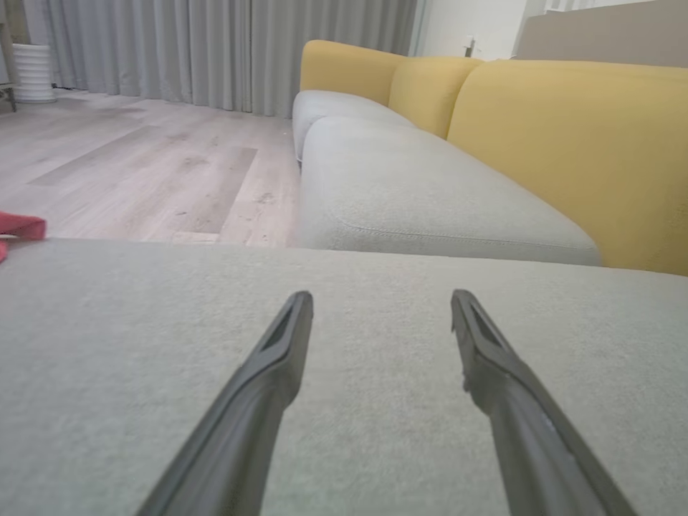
1. What distance is the surface at <490, 342> from the camera at, in cm? A rough figure will do. Digits only.
8
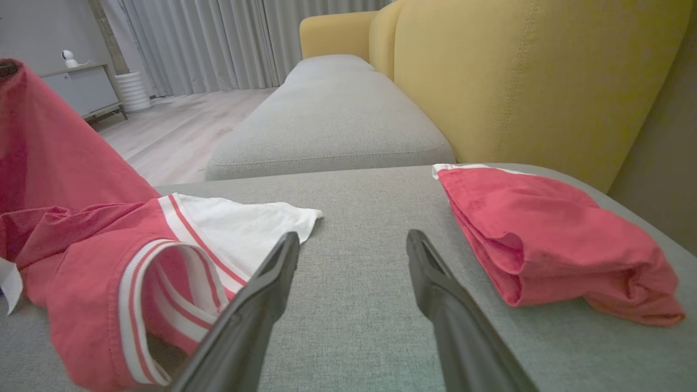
2. What distance is the surface at <537, 291> from the camera at, in cm? A rough figure will do. Digits only.
16
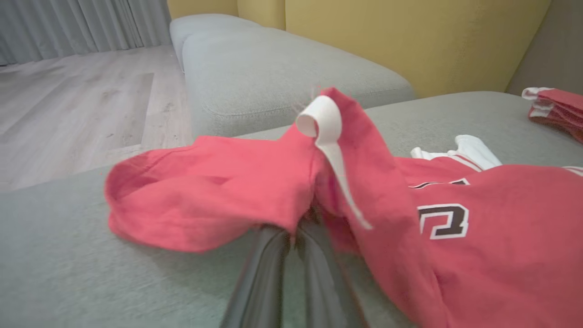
3. What distance is the surface at <368, 153> from the camera at, in cm? A rough figure will do. Digits only.
11
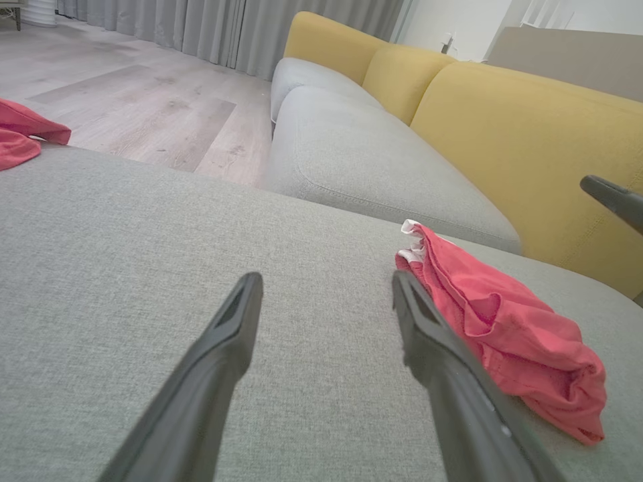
4. What distance is the surface at <289, 108> from the camera at, in cm? A rough figure will do. Digits only.
115
